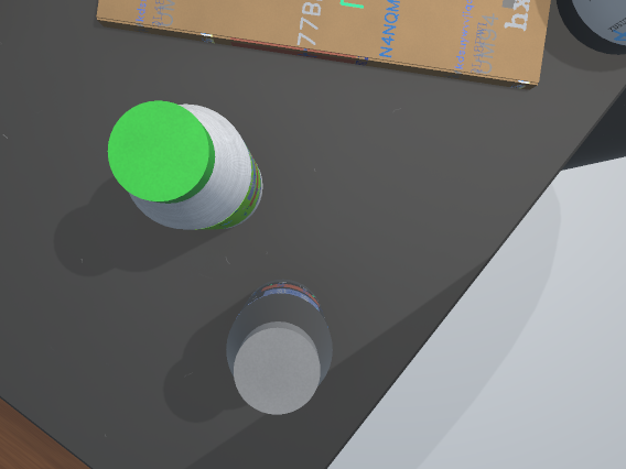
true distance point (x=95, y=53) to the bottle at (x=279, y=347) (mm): 204
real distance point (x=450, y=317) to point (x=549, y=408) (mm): 278
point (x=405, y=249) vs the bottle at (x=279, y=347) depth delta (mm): 114
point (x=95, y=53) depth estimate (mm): 300
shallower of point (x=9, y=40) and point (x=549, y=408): point (x=9, y=40)
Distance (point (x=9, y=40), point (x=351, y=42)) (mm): 185
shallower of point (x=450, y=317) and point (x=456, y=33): point (x=456, y=33)
